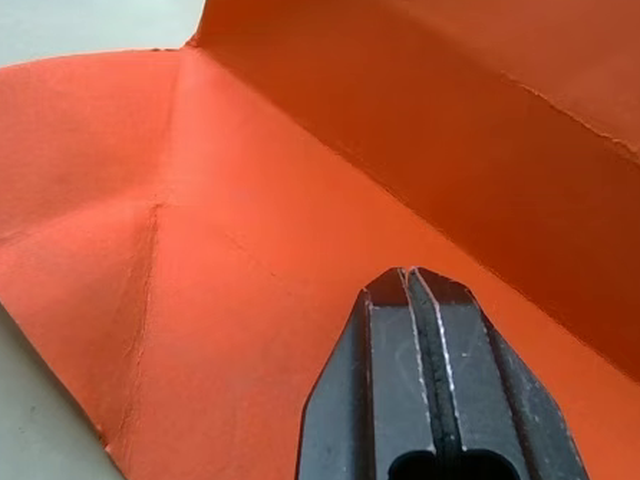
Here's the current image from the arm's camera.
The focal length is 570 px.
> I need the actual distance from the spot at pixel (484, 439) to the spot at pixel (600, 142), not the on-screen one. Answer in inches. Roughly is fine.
3in
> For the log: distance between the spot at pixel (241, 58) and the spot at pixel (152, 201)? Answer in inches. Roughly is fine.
2in
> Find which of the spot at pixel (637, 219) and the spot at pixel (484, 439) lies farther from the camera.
The spot at pixel (637, 219)
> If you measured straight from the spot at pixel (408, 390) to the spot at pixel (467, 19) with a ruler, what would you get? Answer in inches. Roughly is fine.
3in
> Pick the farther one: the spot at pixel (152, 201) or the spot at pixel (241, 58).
The spot at pixel (241, 58)
